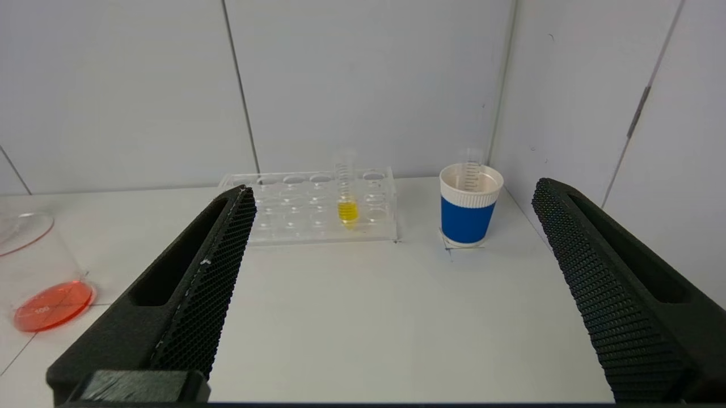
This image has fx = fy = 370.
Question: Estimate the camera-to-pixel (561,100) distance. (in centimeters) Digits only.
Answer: 43.2

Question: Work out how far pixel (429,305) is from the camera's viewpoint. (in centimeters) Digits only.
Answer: 40.6

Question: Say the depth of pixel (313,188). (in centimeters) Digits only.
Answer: 59.6

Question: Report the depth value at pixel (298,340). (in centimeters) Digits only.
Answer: 37.1

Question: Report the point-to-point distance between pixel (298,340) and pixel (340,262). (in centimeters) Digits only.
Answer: 12.1

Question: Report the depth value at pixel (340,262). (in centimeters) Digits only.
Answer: 46.7

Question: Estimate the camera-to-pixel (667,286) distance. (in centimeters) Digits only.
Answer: 8.2

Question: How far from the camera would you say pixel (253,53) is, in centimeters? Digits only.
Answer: 52.7

